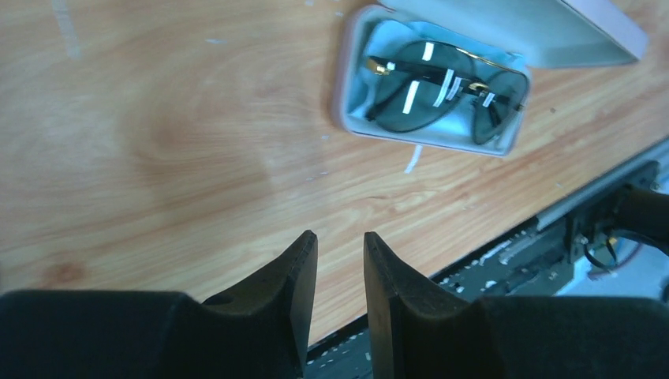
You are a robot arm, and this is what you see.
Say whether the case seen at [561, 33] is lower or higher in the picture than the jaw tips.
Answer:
higher
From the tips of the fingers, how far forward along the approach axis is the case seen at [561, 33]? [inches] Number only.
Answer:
4.5
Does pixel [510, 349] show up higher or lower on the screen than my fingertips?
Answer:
lower
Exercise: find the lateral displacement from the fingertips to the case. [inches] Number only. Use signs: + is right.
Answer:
4.9
